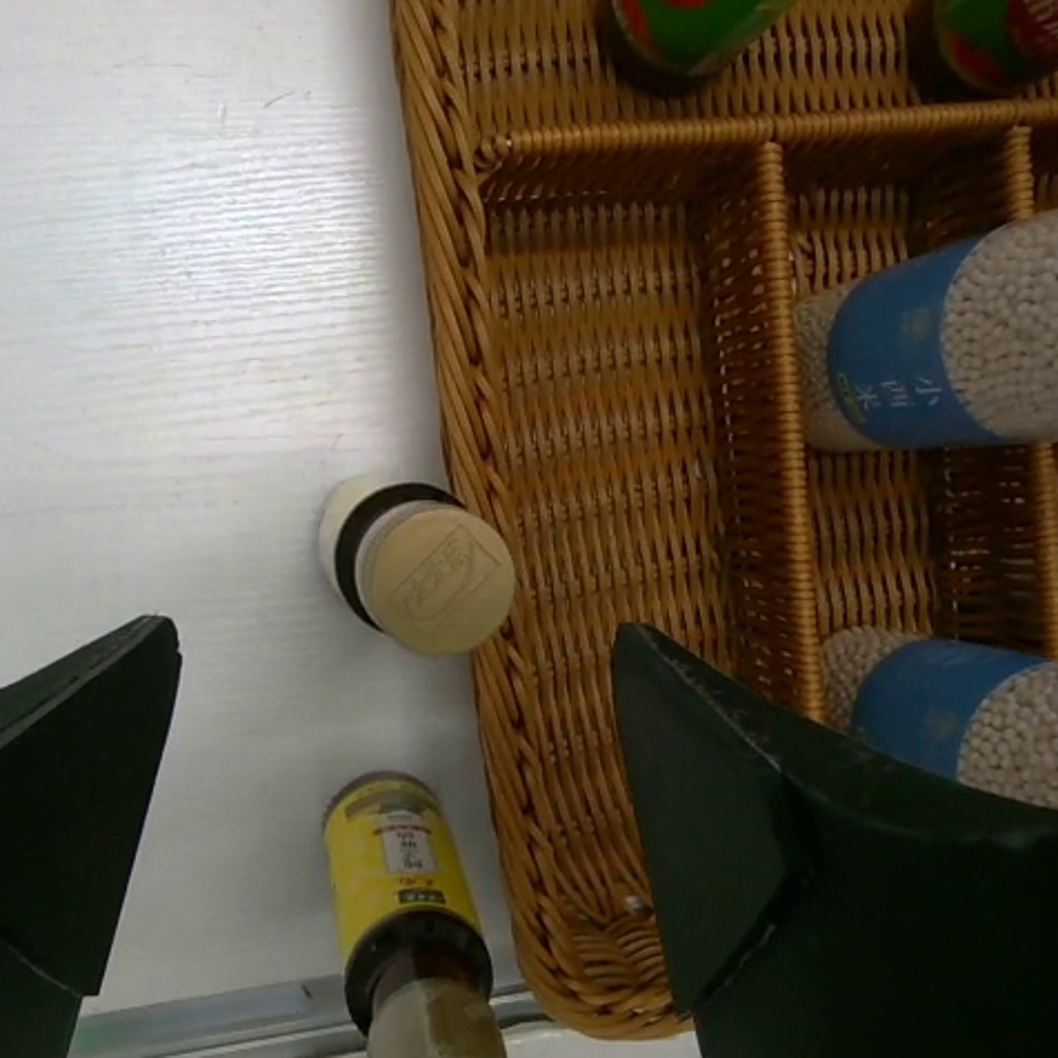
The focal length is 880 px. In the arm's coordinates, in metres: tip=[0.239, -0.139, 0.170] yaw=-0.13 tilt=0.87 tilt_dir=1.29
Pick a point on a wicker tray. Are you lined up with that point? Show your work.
Wicker tray: pixel (623, 243)
Spot straight below the gripper: (382, 632)
Offset right in the image ≈ 0.104 m
Offset up in the image ≈ 0.118 m
Image right, in the arm's axes = (cos(yaw), sin(yaw)) = (cos(-0.13), sin(-0.13)) = (0.992, -0.130)
Image up, in the arm's axes = (-sin(yaw), cos(yaw)) = (0.130, 0.992)
Move = offset right * image right + offset up * image up = 0.104 * (0.992, -0.130) + 0.118 * (0.130, 0.992) = (0.119, 0.104) m
Goal = tip + move = (0.239, -0.139) + (0.119, 0.104) = (0.358, -0.035) m
Distance to move = sqrt(0.119^2 + 0.104^2) = 0.158 m
Lined up (within 0.02 m)? 0.158 >= 0.02, so no
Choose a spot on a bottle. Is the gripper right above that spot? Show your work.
Bottle: pixel (663, 43)
Spot straight below the gripper: (382, 632)
Offset right in the image ≈ 0.102 m
Offset up in the image ≈ 0.170 m
Image right, in the arm's axes = (cos(yaw), sin(yaw)) = (cos(-0.13), sin(-0.13)) = (0.992, -0.130)
Image up, in the arm's axes = (-sin(yaw), cos(yaw)) = (0.130, 0.992)
Move = offset right * image right + offset up * image up = 0.102 * (0.992, -0.130) + 0.170 * (0.130, 0.992) = (0.123, 0.155) m
Goal = tip + move = (0.239, -0.139) + (0.123, 0.155) = (0.362, 0.016) m
Distance to move = sqrt(0.123^2 + 0.155^2) = 0.198 m
Lined up (within 0.02 m)? 0.198 >= 0.02, so no
